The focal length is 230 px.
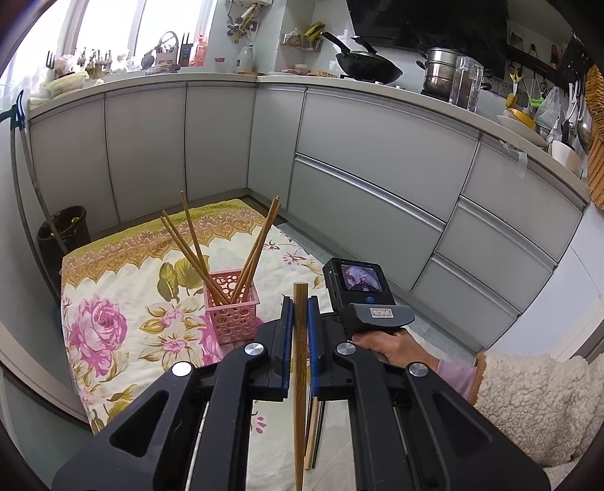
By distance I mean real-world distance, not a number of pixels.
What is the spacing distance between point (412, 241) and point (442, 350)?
0.451 m

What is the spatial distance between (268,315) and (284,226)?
88.2cm

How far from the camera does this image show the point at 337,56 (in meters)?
0.835

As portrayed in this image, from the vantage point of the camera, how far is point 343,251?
1030 mm

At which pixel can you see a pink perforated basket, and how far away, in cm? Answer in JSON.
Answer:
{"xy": [233, 309], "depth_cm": 30.8}

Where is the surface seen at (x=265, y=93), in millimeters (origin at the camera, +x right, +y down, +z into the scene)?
(-189, -798, 1011)

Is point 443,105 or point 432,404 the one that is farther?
point 443,105

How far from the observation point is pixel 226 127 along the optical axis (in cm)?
107.4

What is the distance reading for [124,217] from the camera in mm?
903

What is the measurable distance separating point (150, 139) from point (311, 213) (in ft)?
2.811

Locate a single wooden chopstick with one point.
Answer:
(300, 362)

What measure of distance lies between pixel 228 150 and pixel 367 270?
3.734 feet

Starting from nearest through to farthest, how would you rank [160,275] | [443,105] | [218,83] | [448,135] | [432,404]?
[432,404], [160,275], [443,105], [448,135], [218,83]

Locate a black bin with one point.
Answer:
[66,230]

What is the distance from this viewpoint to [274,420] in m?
0.258

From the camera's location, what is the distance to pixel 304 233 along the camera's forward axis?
1.231 metres

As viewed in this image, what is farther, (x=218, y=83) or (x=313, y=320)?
(x=218, y=83)

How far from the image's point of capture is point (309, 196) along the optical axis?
1063 mm

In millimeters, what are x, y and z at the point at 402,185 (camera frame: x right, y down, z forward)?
(342, -211, 728)

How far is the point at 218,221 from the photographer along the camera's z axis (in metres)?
0.623

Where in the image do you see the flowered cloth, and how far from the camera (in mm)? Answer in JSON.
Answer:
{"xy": [125, 309], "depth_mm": 338}
